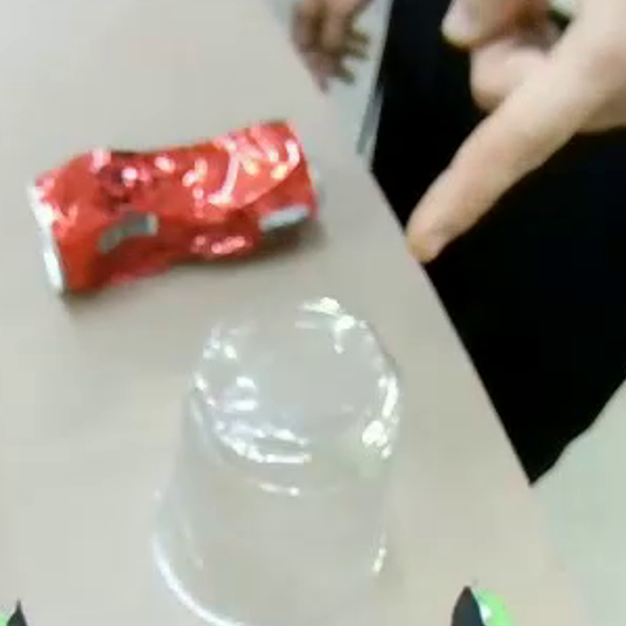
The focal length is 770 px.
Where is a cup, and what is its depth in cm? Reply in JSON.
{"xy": [281, 463], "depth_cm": 18.6}
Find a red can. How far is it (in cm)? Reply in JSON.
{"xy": [172, 206], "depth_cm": 31.9}
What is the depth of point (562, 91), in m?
0.193
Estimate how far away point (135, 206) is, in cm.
31.2
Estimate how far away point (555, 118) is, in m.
0.197
